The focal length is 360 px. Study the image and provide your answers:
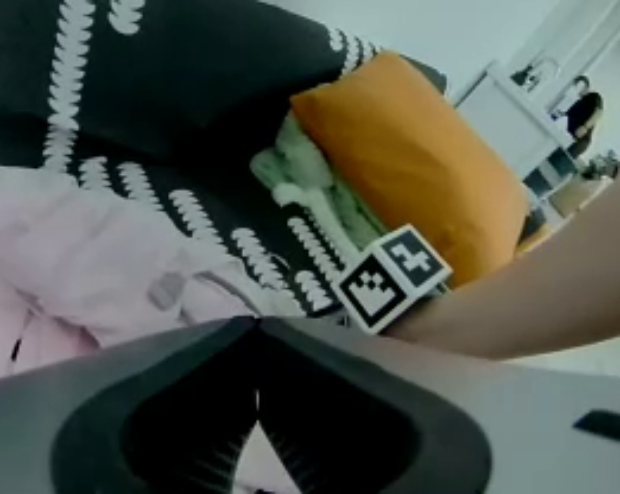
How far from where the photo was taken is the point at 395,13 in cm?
77.0

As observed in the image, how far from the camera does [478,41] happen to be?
1.151 metres

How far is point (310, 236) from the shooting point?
2.198 ft

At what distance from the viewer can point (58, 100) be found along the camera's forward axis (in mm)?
387

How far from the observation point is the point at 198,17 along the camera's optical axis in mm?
443

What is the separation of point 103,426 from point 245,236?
1.792 ft

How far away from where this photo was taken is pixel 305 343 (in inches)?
4.05

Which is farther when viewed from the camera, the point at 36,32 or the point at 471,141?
the point at 471,141

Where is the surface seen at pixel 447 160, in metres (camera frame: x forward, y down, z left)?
(0.634, -0.147, -0.252)

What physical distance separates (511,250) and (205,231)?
0.568m

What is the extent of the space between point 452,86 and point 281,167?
1.037 metres

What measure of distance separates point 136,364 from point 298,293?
0.513 metres

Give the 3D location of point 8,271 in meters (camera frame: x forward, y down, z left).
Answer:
(0.333, 0.048, 0.335)

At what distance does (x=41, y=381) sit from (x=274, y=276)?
0.514m

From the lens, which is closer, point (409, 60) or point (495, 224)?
point (495, 224)

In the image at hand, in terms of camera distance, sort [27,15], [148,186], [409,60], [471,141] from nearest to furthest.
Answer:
[27,15], [148,186], [471,141], [409,60]

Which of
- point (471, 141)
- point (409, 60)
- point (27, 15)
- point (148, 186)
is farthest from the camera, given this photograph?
point (409, 60)

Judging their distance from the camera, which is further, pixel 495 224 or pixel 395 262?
pixel 495 224

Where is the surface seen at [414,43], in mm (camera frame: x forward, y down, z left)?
(931, -568, -324)

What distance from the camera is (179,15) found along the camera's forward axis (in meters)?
0.420

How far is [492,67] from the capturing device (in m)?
1.427

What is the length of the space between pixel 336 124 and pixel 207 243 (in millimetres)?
307

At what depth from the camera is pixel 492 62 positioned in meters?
1.392
